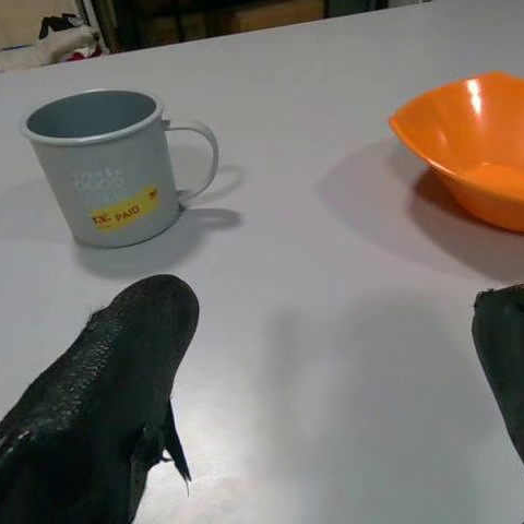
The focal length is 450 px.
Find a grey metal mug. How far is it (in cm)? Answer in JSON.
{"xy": [99, 141], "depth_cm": 23.8}
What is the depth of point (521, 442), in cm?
8.2
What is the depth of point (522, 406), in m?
0.082
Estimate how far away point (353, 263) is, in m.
0.283
